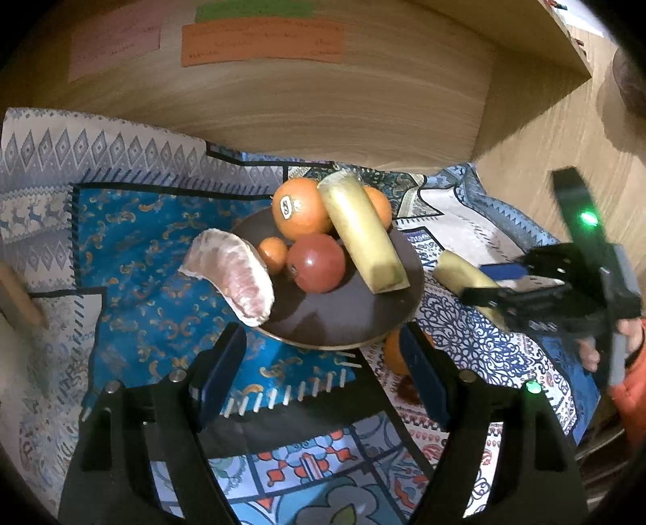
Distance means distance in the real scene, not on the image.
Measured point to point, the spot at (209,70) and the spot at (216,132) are 0.09 m apart.
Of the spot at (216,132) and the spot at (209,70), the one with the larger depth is the spot at (216,132).
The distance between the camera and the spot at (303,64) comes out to 0.24 m.
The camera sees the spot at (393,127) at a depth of 0.34 m.
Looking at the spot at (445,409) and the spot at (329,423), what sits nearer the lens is the spot at (445,409).
